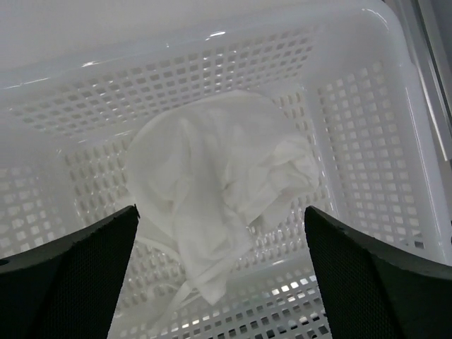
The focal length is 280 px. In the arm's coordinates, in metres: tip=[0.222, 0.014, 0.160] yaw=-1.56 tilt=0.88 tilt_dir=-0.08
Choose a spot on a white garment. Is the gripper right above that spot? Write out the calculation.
White garment: pixel (220, 165)
Going straight down, the gripper lands at: (206, 193)
Error right in the picture ≈ 0.013 m
Error up in the picture ≈ 0.027 m
Picture right, in the arm's axes = (cos(yaw), sin(yaw)) = (cos(-1.56), sin(-1.56)) = (0.011, -1.000)
Picture up, in the arm's axes = (-sin(yaw), cos(yaw)) = (1.000, 0.011)
Move = error right * picture right + error up * picture up = 0.013 * (0.011, -1.000) + 0.027 * (1.000, 0.011) = (0.027, -0.013) m
New position = tip + move = (0.222, 0.014) + (0.027, -0.013) = (0.249, 0.001) m
Distance to move = sqrt(0.027^2 + (-0.013)^2) = 0.030 m
Lined up (within 0.02 m)? 0.030 >= 0.02, so no
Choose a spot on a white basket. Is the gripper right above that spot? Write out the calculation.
White basket: pixel (332, 63)
Going straight down, the gripper lands at: (206, 193)
Error right in the picture ≈ 0.116 m
Error up in the picture ≈ 0.125 m
Picture right, in the arm's axes = (cos(yaw), sin(yaw)) = (cos(-1.56), sin(-1.56)) = (0.011, -1.000)
Picture up, in the arm's axes = (-sin(yaw), cos(yaw)) = (1.000, 0.011)
Move = error right * picture right + error up * picture up = 0.116 * (0.011, -1.000) + 0.125 * (1.000, 0.011) = (0.126, -0.115) m
New position = tip + move = (0.222, 0.014) + (0.126, -0.115) = (0.348, -0.101) m
Distance to move = sqrt(0.126^2 + (-0.115)^2) = 0.171 m
Lined up (within 0.02 m)? 0.171 >= 0.02, so no
